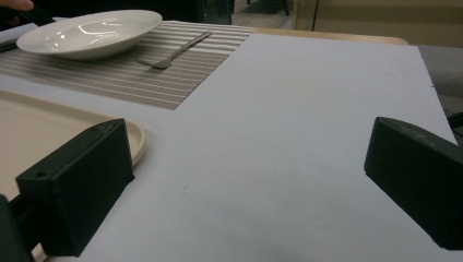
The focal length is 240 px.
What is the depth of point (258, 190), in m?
0.162
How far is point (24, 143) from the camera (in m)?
0.210
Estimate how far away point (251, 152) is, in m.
0.191
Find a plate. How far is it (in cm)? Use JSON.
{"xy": [90, 33], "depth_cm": 43.2}
